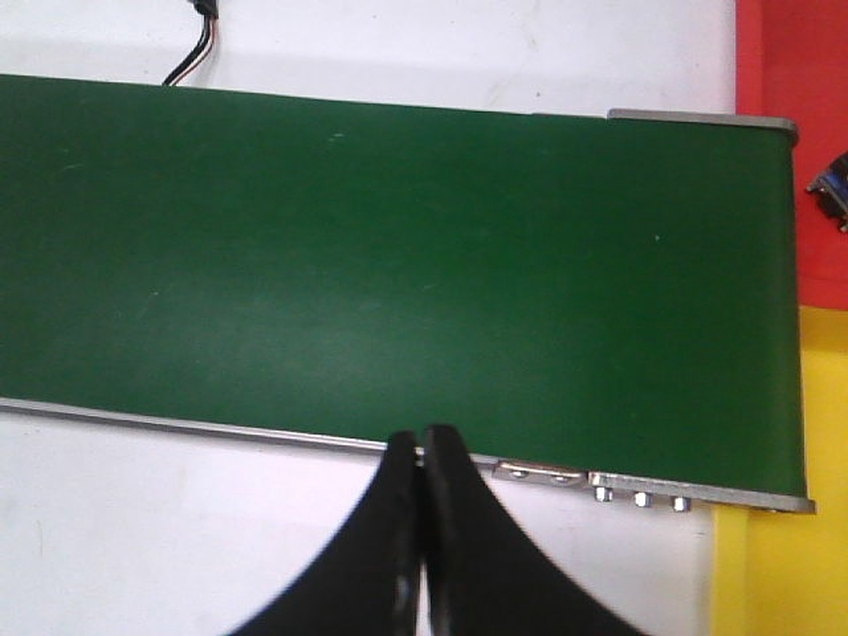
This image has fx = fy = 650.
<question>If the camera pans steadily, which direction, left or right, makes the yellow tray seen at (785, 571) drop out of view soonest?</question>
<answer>Left.</answer>
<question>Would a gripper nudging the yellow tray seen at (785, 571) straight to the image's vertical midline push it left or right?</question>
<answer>Left.</answer>
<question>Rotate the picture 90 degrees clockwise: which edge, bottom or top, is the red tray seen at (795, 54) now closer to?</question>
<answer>Bottom.</answer>
